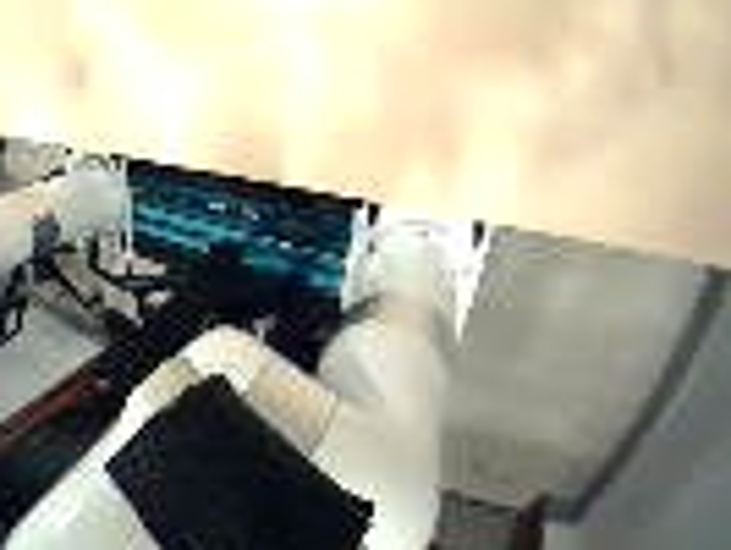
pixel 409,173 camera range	38.3 centimeters
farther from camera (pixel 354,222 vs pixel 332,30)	pixel 354,222
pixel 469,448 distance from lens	147.4 centimeters
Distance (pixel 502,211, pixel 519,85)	10.5 centimeters
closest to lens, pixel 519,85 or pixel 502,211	pixel 519,85
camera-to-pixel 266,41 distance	34.4 centimeters
